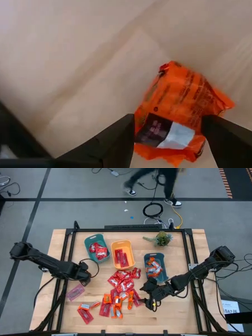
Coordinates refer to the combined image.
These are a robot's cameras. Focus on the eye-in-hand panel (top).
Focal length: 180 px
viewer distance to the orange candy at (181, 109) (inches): 3.9
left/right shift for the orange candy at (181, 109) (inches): 0.2 to the right
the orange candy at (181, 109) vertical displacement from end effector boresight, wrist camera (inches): 0.5 up
